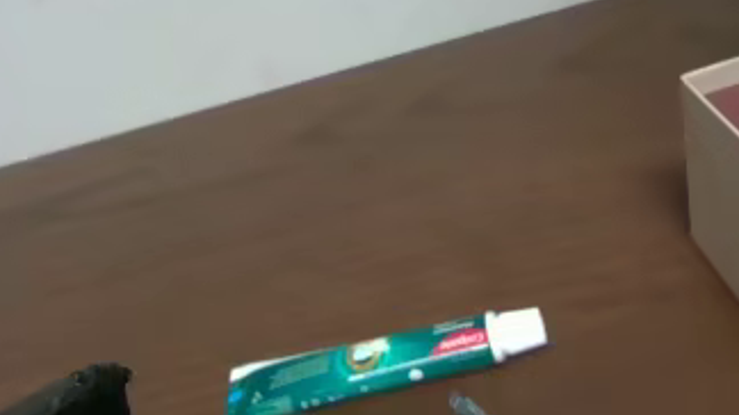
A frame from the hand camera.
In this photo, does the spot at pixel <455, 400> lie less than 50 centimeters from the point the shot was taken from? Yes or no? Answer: yes
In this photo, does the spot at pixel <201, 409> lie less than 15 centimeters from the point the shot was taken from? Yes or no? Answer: no
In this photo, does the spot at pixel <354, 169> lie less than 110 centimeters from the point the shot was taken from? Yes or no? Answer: yes
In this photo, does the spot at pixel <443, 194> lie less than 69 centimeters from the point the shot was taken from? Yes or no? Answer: yes
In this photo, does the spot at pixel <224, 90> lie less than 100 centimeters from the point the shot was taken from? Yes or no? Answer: yes
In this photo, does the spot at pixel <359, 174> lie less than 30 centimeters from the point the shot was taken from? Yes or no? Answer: no
